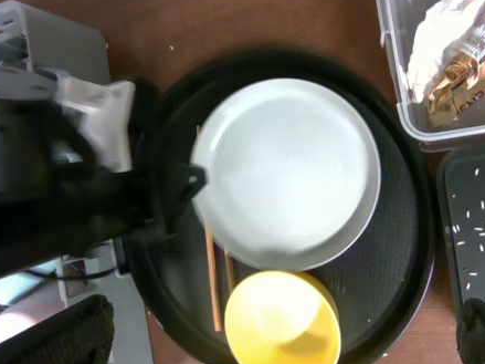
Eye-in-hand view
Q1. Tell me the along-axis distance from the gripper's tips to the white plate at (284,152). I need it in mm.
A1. about 292 millimeters

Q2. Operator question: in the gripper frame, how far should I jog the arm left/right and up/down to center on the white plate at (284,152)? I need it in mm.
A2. left: 1 millimeter, down: 57 millimeters

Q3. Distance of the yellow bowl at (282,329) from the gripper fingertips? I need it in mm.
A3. about 322 millimeters

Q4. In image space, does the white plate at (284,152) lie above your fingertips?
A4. yes

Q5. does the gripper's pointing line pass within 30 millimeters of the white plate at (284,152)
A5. no

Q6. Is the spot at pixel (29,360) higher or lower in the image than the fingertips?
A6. lower

